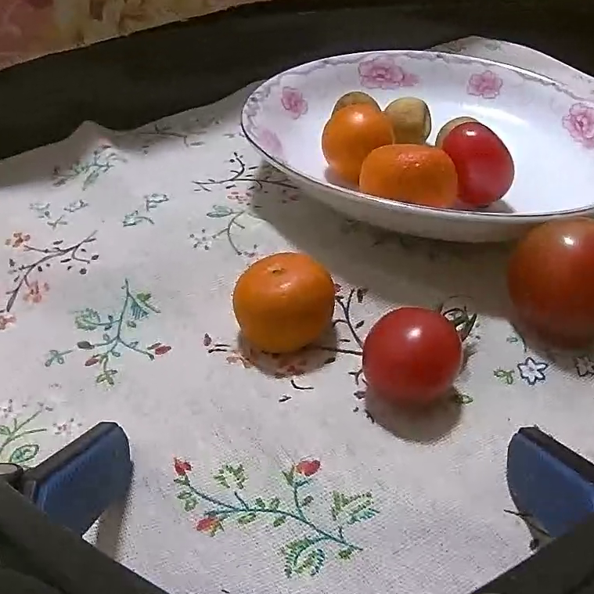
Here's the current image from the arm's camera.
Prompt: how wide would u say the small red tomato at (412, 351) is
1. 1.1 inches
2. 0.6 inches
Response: 1.

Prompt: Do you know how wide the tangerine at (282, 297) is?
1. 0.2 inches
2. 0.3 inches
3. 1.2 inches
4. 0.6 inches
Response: 3.

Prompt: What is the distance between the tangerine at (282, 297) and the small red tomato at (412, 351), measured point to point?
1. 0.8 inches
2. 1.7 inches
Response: 2.

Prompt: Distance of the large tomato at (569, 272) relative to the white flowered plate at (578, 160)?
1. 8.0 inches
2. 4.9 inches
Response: 2.

